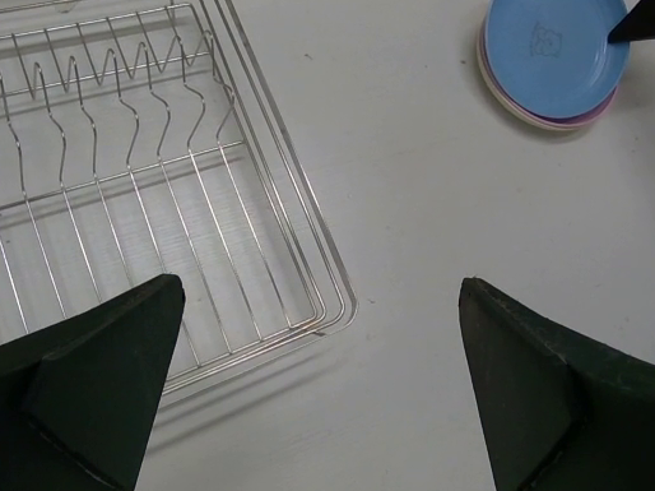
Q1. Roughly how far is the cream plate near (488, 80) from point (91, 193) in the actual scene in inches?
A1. 18.7

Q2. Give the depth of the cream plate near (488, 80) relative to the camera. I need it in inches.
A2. 24.2

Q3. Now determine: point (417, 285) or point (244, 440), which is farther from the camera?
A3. point (417, 285)

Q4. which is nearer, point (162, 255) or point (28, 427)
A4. point (28, 427)

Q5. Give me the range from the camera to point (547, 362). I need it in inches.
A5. 3.3

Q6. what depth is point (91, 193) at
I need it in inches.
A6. 19.1

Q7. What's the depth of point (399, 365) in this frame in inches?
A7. 20.3

